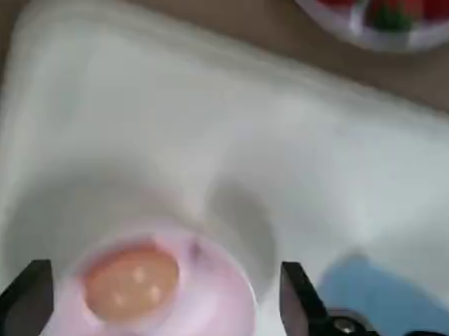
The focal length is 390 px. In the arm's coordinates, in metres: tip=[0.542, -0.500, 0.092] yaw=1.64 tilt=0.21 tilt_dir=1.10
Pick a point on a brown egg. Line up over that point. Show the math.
Brown egg: pixel (133, 281)
Spot straight below the gripper: (152, 191)
Gap right in the picture: about -0.014 m
Gap up in the picture: about -0.044 m
Picture right, in the arm's axes = (cos(yaw), sin(yaw)) = (cos(1.64), sin(1.64)) = (-0.069, 0.998)
Picture up, in the arm's axes = (-sin(yaw), cos(yaw)) = (-0.998, -0.069)
Move = gap right * picture right + gap up * picture up = -0.014 * (-0.069, 0.998) + (-0.044) * (-0.998, -0.069) = (0.045, -0.011) m
Target = tip + move = (0.542, -0.500) + (0.045, -0.011) = (0.587, -0.511) m
Length of the move = sqrt(0.045^2 + (-0.011)^2) = 0.046 m
Already lined up (within 0.02 m)? 0.046 >= 0.02, so no
